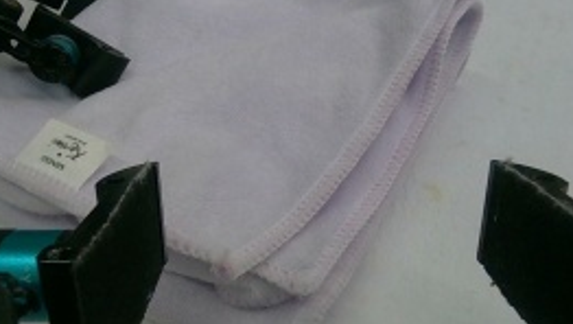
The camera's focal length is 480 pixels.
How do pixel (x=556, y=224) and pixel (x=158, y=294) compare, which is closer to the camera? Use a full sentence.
Of pixel (x=556, y=224) and pixel (x=158, y=294), the lower depth value goes to pixel (x=556, y=224).
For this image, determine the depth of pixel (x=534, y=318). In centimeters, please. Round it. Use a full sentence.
The camera depth at pixel (x=534, y=318) is 9 cm.
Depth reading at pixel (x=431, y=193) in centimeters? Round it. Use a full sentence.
From the lens, pixel (x=431, y=193) is about 19 cm away.
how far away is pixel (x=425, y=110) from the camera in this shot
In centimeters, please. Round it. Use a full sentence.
In this image, the depth of pixel (x=425, y=110) is roughly 19 cm.
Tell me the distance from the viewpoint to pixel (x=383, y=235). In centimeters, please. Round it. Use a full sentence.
The camera is separated from pixel (x=383, y=235) by 18 cm.
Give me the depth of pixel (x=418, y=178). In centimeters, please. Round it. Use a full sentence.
Looking through the camera, pixel (x=418, y=178) is about 20 cm away.
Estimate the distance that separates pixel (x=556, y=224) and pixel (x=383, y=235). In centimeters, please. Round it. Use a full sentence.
The vector from pixel (x=556, y=224) to pixel (x=383, y=235) has a length of 10 cm.
